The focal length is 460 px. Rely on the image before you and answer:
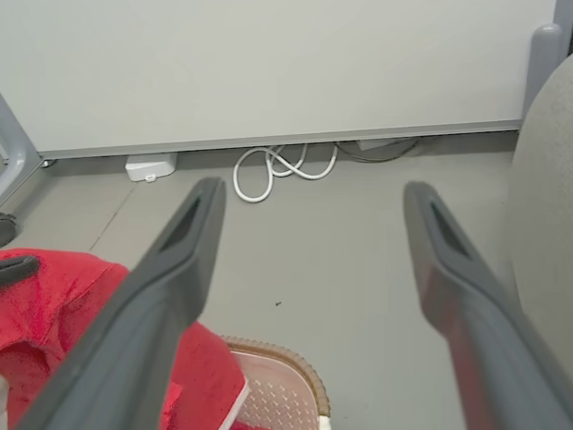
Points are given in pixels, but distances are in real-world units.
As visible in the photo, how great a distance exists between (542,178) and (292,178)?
20.16 inches

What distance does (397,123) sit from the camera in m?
0.750

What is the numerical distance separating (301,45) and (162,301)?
0.663m

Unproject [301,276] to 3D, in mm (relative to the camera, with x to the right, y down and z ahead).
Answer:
(22, 89, 670)

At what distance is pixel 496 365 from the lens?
65 millimetres

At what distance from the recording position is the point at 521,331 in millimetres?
69

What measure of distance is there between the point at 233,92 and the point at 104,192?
1.155ft

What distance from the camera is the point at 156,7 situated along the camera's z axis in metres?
0.670

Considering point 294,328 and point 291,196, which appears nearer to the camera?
point 294,328

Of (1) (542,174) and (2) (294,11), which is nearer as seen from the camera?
(1) (542,174)

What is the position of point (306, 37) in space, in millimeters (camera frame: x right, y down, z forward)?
(29, -271, 667)

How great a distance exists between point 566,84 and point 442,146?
0.465 m

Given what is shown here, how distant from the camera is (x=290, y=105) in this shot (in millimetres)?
758

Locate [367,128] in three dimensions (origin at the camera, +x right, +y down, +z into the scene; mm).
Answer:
(139, -151, 768)

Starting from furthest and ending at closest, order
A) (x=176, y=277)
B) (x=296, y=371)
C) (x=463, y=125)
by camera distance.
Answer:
(x=463, y=125)
(x=296, y=371)
(x=176, y=277)

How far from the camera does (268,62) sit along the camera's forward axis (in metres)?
0.706

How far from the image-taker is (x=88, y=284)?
0.877ft

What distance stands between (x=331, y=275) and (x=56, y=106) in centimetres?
59.1

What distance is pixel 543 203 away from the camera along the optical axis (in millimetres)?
361

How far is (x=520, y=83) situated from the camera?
66.6 centimetres

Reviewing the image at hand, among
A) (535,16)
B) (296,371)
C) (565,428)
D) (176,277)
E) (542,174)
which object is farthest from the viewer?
(535,16)

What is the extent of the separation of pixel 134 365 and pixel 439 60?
27.30 inches

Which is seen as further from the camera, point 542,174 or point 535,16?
point 535,16
